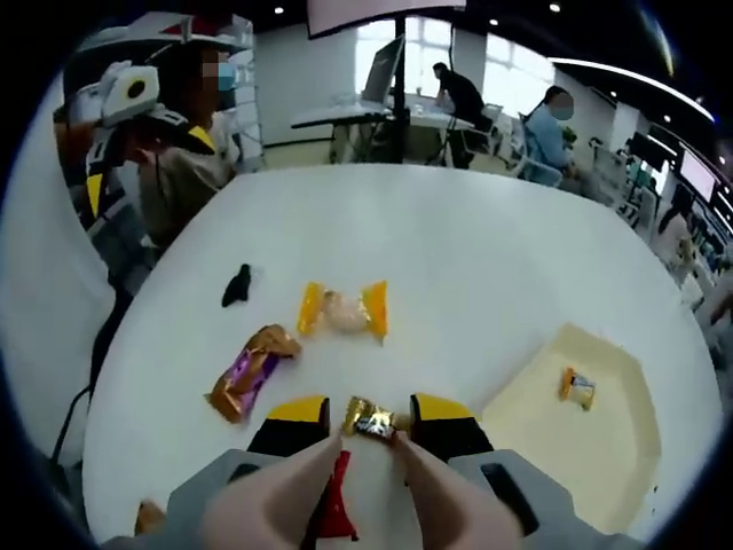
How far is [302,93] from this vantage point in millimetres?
3103

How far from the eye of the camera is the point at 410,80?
9.956 ft

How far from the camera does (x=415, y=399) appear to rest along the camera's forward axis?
3.93 inches

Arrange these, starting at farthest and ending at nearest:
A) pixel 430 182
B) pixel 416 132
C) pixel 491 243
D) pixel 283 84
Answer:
pixel 283 84, pixel 416 132, pixel 430 182, pixel 491 243

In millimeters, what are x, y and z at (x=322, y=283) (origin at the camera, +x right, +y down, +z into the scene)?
(-46, 0, 226)

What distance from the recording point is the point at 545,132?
102.7 centimetres

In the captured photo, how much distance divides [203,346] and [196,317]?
0.04 meters

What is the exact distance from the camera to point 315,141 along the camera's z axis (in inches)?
150.10

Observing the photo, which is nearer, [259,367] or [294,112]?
[259,367]

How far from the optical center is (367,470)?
11.6 cm

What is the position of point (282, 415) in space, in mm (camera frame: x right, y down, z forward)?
(-34, 51, 79)

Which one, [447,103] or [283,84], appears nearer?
[447,103]

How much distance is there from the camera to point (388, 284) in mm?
227

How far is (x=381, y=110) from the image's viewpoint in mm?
515

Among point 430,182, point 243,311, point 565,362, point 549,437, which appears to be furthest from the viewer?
point 430,182

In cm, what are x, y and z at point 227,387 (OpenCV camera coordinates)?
(-9.5, 6.9, 13.0)

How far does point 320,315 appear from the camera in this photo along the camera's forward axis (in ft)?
0.61

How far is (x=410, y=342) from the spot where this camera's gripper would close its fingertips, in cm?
6.0

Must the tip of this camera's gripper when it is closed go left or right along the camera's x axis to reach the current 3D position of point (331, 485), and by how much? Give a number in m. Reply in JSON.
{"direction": "left", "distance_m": 0.034}

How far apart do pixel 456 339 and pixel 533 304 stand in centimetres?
10.4

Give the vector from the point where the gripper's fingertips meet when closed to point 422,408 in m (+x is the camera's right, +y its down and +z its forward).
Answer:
(0.010, -0.004, -0.039)

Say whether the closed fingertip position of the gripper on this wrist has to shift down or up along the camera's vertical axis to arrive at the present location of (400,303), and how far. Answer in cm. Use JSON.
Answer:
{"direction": "up", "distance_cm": 3.9}

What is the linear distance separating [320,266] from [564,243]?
0.37m

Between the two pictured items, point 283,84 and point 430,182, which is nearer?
point 430,182

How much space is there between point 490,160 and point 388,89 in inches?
149.85

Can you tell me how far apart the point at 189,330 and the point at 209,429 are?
0.10 metres

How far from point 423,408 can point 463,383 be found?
0.09 m
